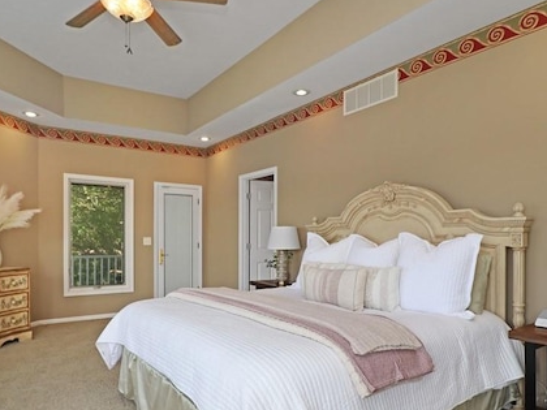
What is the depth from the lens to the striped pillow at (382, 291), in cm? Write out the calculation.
Edges: (382, 267), (382, 311)
Real size parallel to the image plane ≈ 31.3 cm
Size in the image = 311 − 267 = 44 px
Focal length ≈ 390 px
Distance = focal length × real size / size in the image = 390 × 31.3 / 44 = 277.4 cm
